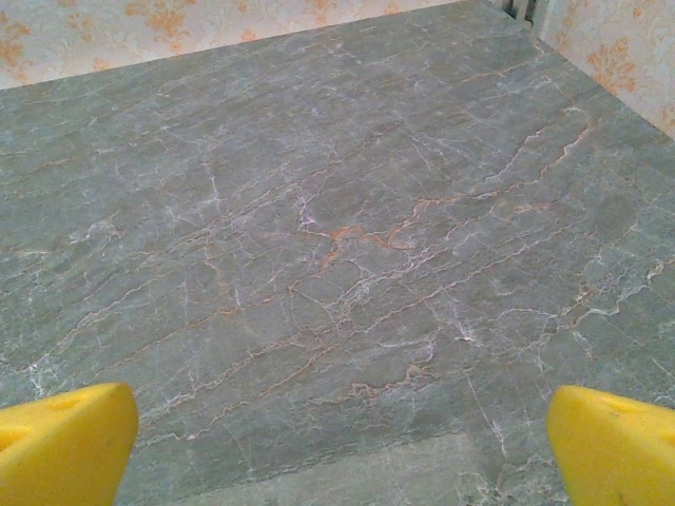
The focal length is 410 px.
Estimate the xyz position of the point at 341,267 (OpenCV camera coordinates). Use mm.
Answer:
(0, 9, 204)

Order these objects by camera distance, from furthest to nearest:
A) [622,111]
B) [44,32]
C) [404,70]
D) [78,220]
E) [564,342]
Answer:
[44,32] > [404,70] > [622,111] > [78,220] > [564,342]

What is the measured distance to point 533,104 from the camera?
278mm

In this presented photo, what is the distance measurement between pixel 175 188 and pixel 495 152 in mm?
197

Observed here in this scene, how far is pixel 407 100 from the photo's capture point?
29.5 cm

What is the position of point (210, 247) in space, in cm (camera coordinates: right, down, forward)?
(-7.0, -0.1, 22.0)

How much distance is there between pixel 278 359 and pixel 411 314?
61 millimetres

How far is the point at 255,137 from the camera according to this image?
0.281 m

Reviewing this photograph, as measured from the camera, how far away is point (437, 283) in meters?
0.193

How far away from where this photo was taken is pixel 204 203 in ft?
0.796

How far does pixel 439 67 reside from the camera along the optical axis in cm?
32.1

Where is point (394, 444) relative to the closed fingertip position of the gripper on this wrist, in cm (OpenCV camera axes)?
(1.9, 3.6, 5.6)

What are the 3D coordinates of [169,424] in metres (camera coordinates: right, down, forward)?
(-0.068, 0.069, 0.161)

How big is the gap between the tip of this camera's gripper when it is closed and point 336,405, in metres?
0.072

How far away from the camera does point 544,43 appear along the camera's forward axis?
13.04 inches

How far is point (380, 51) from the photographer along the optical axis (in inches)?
13.68

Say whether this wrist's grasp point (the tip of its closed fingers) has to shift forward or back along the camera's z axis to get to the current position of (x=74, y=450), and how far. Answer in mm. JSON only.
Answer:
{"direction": "back", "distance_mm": 19}

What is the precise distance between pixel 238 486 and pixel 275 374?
0.139ft

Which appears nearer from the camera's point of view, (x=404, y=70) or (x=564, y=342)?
(x=564, y=342)

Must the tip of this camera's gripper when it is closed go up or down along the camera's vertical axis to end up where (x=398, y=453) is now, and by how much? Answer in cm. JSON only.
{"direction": "down", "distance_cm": 3.8}

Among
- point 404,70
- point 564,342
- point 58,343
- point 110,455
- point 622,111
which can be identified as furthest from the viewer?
point 404,70

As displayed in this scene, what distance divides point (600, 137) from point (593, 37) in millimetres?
177

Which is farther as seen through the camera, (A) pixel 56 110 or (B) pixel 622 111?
(A) pixel 56 110

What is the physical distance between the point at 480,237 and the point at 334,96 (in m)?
0.164

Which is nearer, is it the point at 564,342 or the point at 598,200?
the point at 564,342

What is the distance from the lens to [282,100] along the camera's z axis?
309 mm

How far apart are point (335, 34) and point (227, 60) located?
0.101 meters
